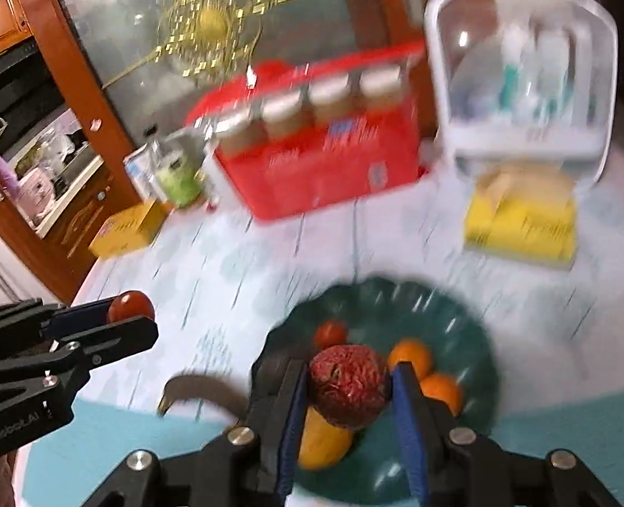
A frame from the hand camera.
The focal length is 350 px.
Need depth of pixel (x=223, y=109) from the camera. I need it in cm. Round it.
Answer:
42 centimetres
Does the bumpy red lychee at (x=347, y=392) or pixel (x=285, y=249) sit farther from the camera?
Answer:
pixel (x=285, y=249)
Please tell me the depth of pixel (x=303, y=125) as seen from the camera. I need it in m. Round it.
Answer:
0.43 metres
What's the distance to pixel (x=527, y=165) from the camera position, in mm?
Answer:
302 millimetres
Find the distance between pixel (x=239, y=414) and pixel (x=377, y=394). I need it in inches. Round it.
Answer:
10 inches
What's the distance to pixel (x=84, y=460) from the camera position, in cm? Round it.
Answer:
34 centimetres
